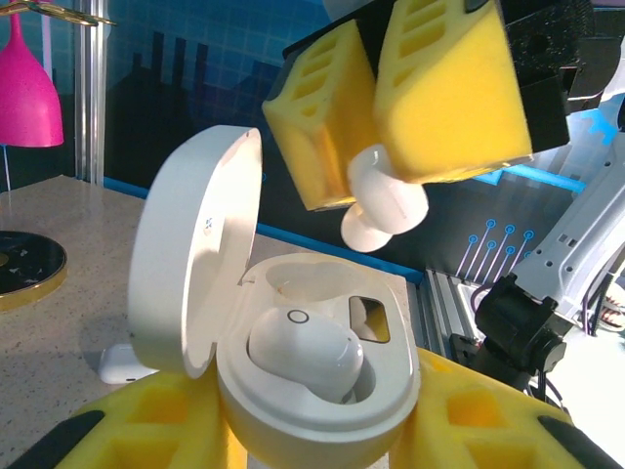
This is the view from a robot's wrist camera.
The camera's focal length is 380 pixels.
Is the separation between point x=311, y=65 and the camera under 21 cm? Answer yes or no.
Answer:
Yes
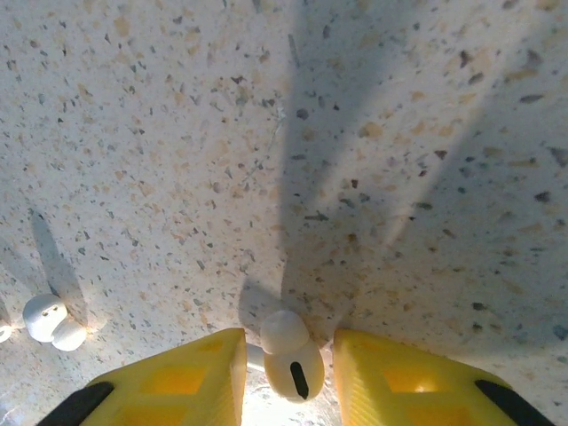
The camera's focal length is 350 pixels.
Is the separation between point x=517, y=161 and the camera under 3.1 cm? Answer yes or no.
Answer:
No
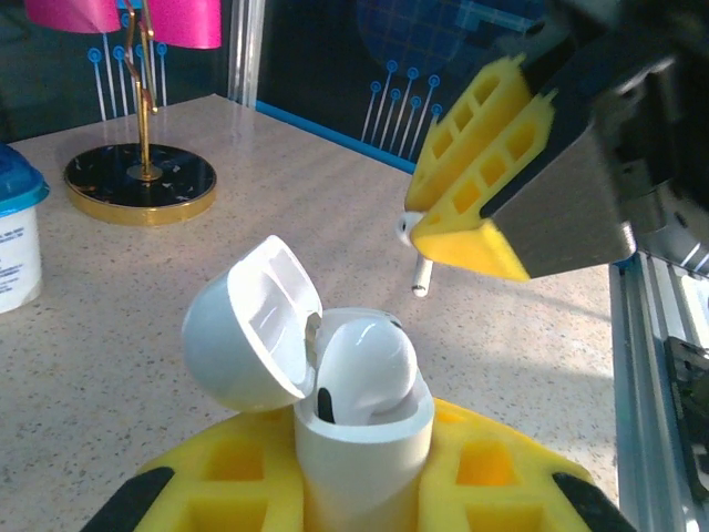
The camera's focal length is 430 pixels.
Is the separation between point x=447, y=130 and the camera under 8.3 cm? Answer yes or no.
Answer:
No
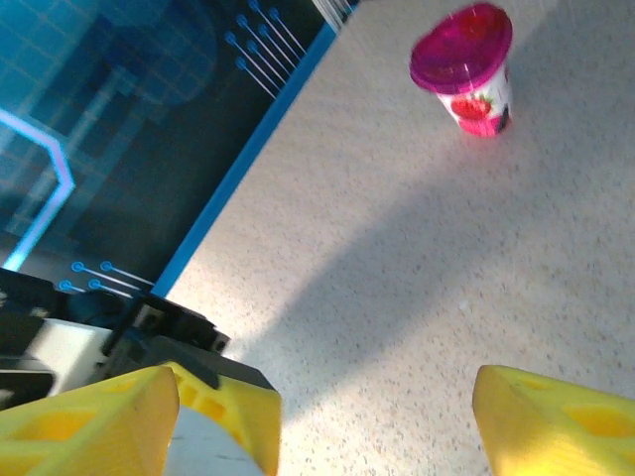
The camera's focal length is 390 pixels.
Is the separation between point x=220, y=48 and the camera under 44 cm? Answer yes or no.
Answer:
No
